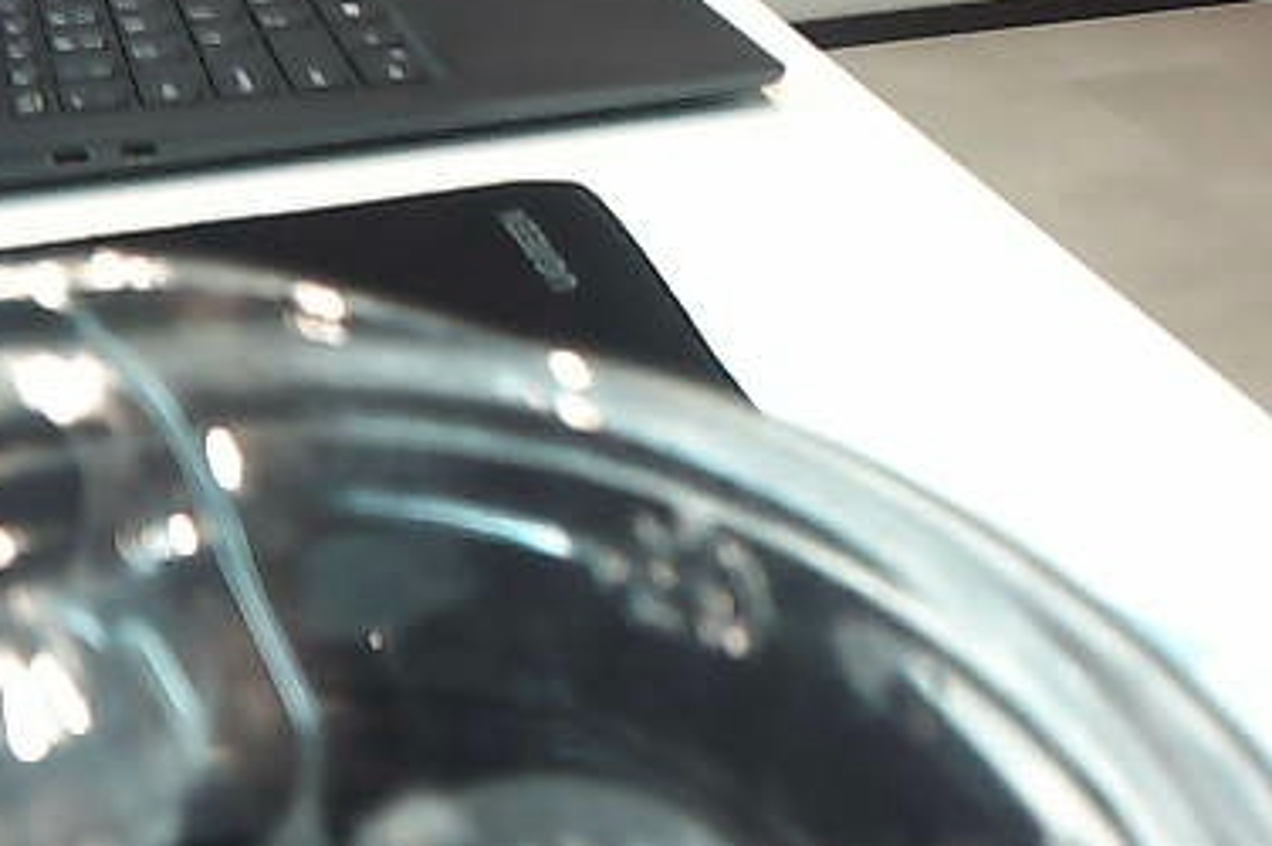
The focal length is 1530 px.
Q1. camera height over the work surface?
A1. 159 millimetres.

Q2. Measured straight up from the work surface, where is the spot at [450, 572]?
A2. 0 millimetres.

